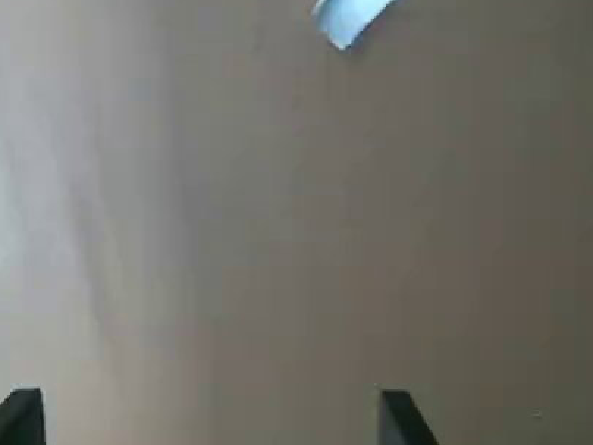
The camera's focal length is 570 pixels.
> Is the separation between the paper near column 358, row 8 and the camera under 90 cm? Write 1 for yes and 0 for no.
1
> Report the depth value at pixel column 298, row 175.
~50.4 cm
> What's the z-distance of pixel column 41, row 341 from the camera?
~54.2 cm
> What's the straight distance from the paper near column 358, row 8 over to pixel column 314, row 221?
~18.6 cm
> Depth ordering question: pixel column 314, row 221 in front of pixel column 571, row 425 relative to the camera? Write 1 for yes and 0 for no.
1
> What's the camera depth reading for pixel column 502, row 58?
~48.2 cm
> How far from the camera would you say pixel column 474, row 78 is?
~48.6 cm
> Distance of pixel column 163, row 301 from the lens?
~53.6 cm
